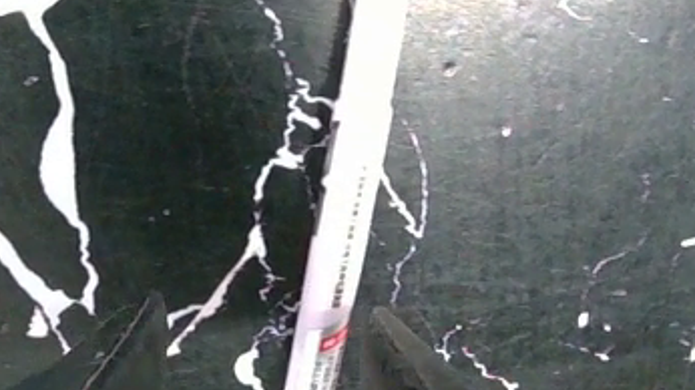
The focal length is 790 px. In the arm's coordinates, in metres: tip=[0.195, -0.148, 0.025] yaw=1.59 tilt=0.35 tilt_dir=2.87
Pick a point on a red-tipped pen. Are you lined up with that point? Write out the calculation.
Red-tipped pen: pixel (334, 228)
Spot straight below the gripper: (254, 278)
Error right in the picture ~ 0.014 m
Error up in the picture ~ 0.017 m
Picture right, in the arm's axes = (cos(yaw), sin(yaw)) = (cos(1.59), sin(1.59)) = (-0.019, 1.000)
Picture up, in the arm's axes = (-sin(yaw), cos(yaw)) = (-1.000, -0.019)
Move = error right * picture right + error up * picture up = 0.014 * (-0.019, 1.000) + 0.017 * (-1.000, -0.019) = (-0.017, 0.014) m
Goal = tip + move = (0.195, -0.148) + (-0.017, 0.014) = (0.178, -0.134) m
Length of the move = sqrt((-0.017)**2 + 0.014**2) = 0.022 m
Lined up (within 0.02 m)? 0.022 >= 0.02, so no
